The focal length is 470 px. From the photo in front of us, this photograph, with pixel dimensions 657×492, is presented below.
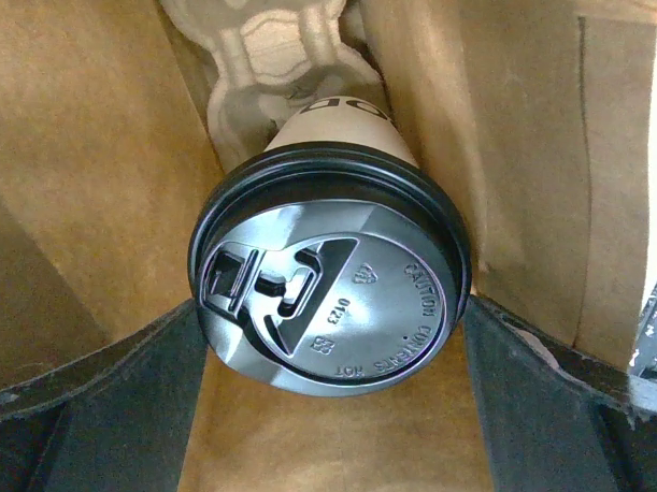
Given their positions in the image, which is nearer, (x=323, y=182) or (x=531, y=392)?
(x=531, y=392)

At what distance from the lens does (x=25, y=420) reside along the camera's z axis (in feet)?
0.202

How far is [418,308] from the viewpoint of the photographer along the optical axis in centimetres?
13.5

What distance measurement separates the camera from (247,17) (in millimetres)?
254

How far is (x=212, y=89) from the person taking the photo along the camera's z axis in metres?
0.280

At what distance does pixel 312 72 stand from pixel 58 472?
24.0 centimetres

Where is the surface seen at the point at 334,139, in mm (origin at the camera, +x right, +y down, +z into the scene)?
(2, -35, 151)

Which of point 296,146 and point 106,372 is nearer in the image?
point 106,372

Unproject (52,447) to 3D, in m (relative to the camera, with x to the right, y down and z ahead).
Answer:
(-0.039, 0.029, 0.067)

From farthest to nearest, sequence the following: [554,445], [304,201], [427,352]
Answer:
[427,352] > [304,201] > [554,445]

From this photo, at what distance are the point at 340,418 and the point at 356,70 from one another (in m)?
0.186

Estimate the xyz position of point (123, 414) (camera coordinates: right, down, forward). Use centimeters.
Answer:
(-3.8, 3.1, 8.7)

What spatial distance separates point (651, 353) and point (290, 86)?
0.309m

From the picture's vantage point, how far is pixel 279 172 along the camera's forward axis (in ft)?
0.408

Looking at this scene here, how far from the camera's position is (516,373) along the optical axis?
100mm

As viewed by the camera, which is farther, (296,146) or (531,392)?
(296,146)

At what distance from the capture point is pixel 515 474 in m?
0.101

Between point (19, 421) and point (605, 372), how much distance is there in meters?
0.093

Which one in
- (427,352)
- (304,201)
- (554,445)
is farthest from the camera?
(427,352)

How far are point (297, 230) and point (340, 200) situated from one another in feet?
0.045

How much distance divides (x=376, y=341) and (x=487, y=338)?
3.5 centimetres

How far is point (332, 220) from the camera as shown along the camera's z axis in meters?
0.119

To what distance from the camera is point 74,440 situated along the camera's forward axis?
72 mm
